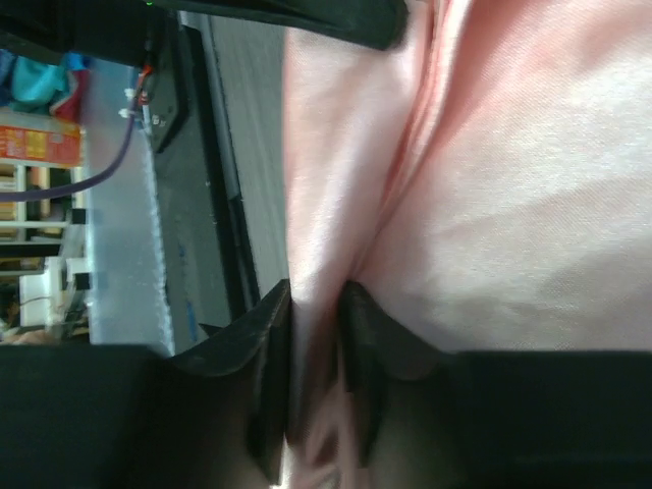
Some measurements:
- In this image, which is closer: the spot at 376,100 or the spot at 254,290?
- Looks like the spot at 376,100.
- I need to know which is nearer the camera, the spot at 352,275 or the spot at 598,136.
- The spot at 598,136 is the nearer one.
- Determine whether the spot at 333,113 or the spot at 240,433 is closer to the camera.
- The spot at 240,433 is in front.
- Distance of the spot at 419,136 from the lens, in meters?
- I'd estimate 0.120 metres.
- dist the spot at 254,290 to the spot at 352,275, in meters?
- Best guess: 0.127 metres.
